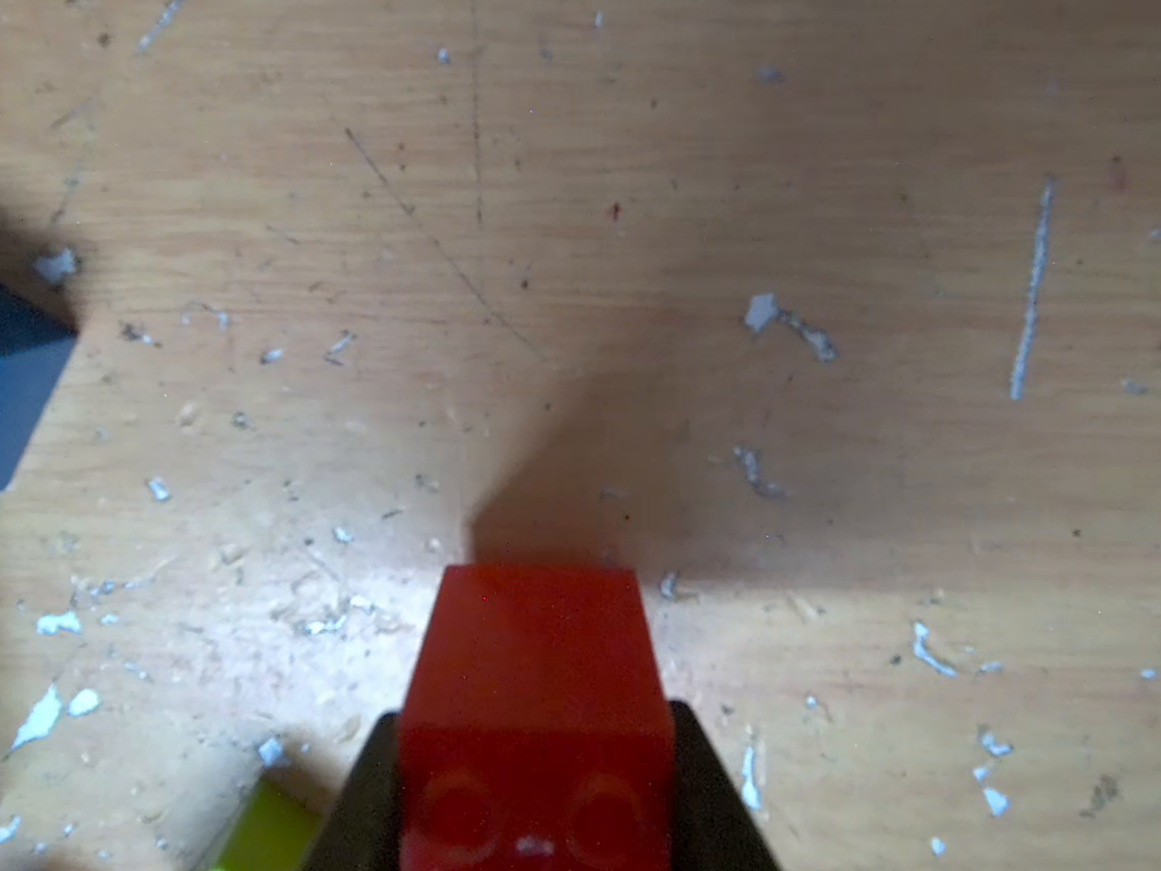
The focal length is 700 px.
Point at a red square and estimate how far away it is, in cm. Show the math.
Location: (535, 721)
Edge pixels: (400, 771), (671, 771)
Span in the image = 671 − 400 = 271 px
True span ≈ 2.9 cm
Distance = focal length × true span / span in the image = 700 × 2.9 / 271 = 7.5 cm
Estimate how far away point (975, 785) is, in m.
0.124
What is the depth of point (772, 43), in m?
0.106
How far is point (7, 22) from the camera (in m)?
0.111
